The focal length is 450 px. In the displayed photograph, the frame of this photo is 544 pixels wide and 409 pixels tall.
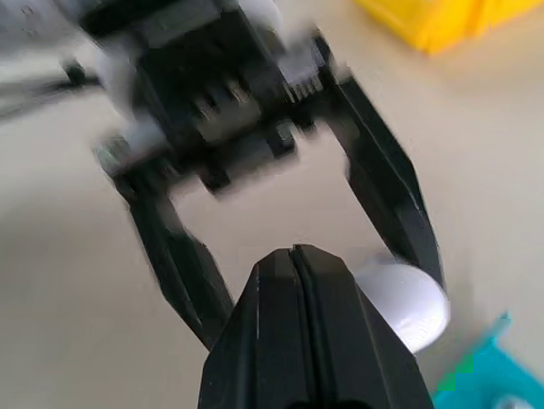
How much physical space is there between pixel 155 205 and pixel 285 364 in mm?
95

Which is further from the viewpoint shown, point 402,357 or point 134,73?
point 134,73

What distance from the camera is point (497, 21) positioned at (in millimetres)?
340

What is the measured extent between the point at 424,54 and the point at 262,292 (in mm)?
307

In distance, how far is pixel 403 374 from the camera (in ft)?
0.202

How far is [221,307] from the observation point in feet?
0.430

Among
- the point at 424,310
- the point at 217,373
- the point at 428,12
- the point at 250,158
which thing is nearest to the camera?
the point at 217,373

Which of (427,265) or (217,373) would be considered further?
(427,265)

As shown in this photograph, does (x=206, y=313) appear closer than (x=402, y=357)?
No

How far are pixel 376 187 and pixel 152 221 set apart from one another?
0.072 meters

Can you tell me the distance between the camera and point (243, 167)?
15.7cm

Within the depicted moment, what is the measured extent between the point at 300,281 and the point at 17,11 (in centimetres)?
18.0

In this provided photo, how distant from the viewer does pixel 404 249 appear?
13.8 centimetres

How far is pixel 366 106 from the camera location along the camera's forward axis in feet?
0.475

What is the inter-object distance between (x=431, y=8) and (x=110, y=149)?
0.240 meters

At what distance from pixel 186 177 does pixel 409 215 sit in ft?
0.244

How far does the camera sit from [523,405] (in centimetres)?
17.8

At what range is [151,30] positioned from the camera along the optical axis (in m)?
0.131

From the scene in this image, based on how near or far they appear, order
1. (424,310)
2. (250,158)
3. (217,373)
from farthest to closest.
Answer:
1. (250,158)
2. (424,310)
3. (217,373)

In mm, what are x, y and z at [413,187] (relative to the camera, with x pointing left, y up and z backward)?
(-45, 5, -140)

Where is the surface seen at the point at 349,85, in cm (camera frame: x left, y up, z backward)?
(-2.5, 3.9, -14.7)

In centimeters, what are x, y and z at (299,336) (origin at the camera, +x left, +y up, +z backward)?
(-0.4, -2.0, -6.5)

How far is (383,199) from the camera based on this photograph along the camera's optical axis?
5.50 inches
